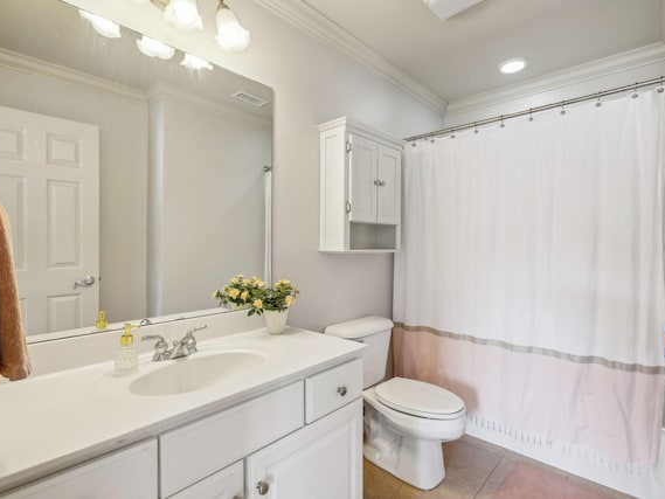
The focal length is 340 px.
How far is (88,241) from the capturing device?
115 cm

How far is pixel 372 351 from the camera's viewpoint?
2.03m

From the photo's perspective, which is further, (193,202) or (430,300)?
(430,300)

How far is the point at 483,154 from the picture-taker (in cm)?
200

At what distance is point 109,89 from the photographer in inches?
47.4

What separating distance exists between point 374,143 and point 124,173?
1285 mm

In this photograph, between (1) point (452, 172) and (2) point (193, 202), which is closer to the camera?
(2) point (193, 202)

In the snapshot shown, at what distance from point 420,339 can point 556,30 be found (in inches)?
78.0

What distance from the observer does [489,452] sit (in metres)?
2.00

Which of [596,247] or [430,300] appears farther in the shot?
[430,300]

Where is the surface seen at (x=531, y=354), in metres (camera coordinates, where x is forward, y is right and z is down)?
(1.83, 1.07, 0.56)

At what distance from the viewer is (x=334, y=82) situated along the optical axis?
1.99 meters

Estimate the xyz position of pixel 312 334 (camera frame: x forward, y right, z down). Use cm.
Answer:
(153, -9, 38)

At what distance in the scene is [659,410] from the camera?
1.50 m

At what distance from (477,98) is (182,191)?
8.06ft

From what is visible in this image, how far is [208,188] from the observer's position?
147 centimetres

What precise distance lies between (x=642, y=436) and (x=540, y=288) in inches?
29.9

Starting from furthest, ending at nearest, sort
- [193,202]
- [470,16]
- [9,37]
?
[470,16] > [193,202] > [9,37]

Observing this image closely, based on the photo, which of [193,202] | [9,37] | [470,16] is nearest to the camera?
[9,37]

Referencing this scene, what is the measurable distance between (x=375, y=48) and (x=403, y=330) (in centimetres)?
182

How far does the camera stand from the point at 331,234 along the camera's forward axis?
6.09 feet

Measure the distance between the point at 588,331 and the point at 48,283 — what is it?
2.24 m

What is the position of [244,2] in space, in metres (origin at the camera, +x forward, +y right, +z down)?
(1.57, -0.40, -1.12)
